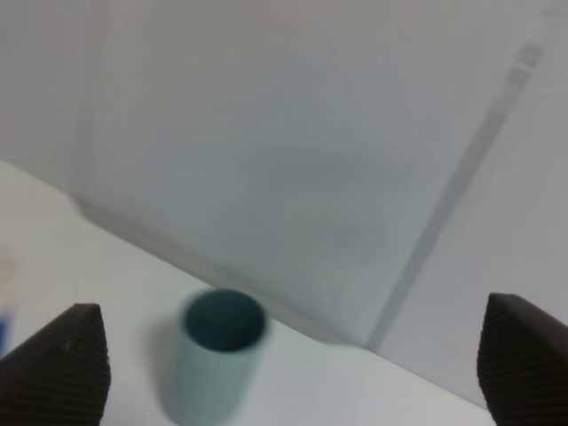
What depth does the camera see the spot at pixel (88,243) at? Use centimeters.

Close to 62.3 centimeters.

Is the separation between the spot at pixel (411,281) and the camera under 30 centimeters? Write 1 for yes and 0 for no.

0

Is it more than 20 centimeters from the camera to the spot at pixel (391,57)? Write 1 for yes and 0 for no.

1

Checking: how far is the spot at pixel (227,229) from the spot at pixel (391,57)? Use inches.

10.0 inches

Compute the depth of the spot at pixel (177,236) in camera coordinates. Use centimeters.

Approximately 62.1 centimeters.

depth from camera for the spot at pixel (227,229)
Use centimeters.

Around 58.2 centimeters.

